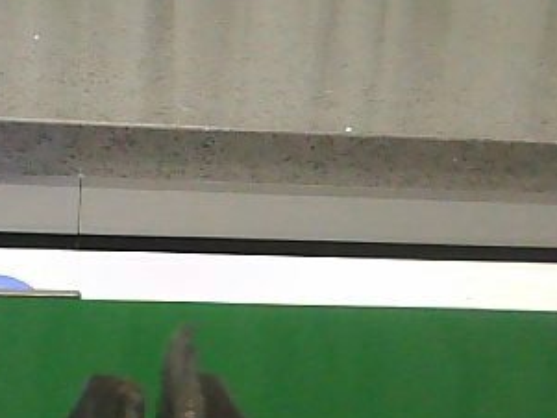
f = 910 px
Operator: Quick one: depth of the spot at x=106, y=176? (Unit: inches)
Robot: It's 23.3 in away.
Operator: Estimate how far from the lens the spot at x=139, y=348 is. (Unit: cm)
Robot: It's about 40.6 cm away.
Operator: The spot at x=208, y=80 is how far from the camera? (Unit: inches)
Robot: Around 27.0 in.
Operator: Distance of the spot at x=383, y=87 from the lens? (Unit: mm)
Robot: Roughly 711 mm from the viewpoint.
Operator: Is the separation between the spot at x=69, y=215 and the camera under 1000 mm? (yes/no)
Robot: yes
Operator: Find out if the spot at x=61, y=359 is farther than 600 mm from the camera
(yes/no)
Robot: no
